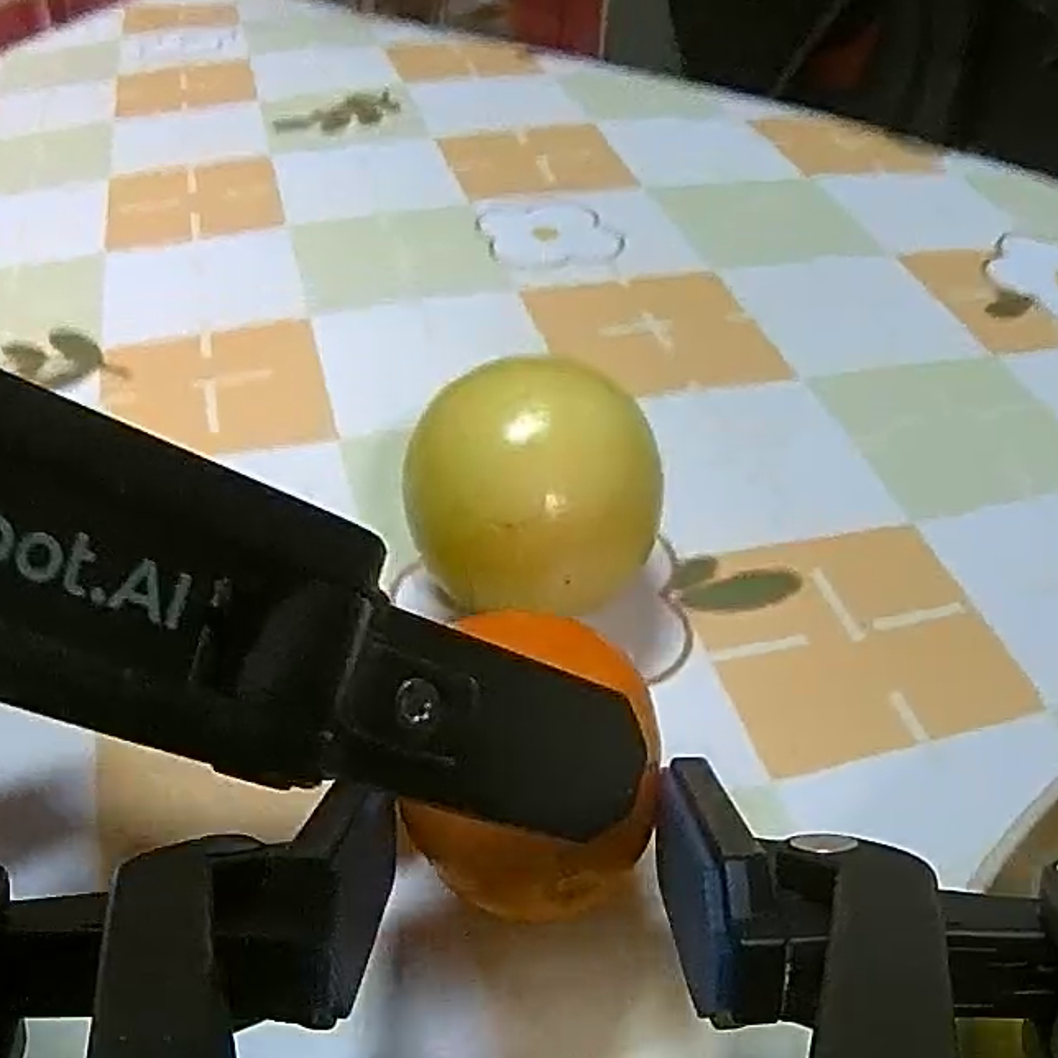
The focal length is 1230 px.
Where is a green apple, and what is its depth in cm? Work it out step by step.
Pixel: (531, 477)
Edge pixels: (403, 486), (661, 486)
Size in the image = 661 − 403 = 258 px
True size ≈ 4.5 cm
Depth = focal length × true size / size in the image = 1230 × 4.5 / 258 = 21.5 cm
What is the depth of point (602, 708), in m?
0.135
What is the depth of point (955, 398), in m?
0.291
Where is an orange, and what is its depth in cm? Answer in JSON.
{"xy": [503, 871], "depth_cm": 14.9}
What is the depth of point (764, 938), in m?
0.099
